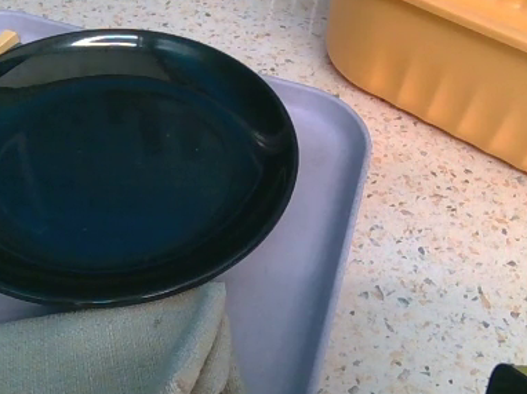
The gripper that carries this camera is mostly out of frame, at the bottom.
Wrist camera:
the orange container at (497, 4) in-plane gripper correction: 16.6 cm to the right / 2.9 cm up.
lens-to-orange container distance: 33.1 cm.
